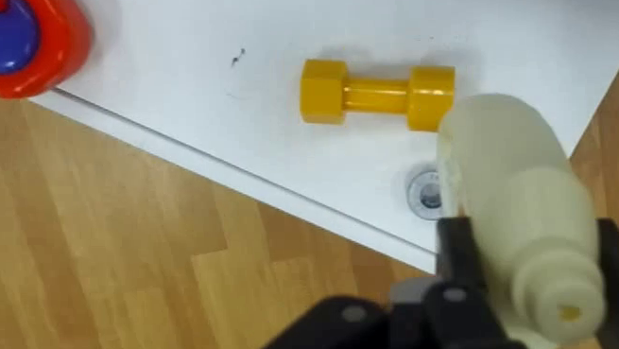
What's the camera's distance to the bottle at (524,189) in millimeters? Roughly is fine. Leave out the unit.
146
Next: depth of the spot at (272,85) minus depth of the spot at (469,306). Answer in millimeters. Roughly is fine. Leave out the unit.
206
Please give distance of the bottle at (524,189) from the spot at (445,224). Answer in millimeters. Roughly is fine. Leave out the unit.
22
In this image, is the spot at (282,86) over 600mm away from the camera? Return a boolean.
False
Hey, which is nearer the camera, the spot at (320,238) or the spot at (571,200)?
spot at (571,200)
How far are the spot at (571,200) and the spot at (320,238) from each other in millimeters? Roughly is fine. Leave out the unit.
322
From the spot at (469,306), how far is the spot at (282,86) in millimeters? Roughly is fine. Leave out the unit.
219
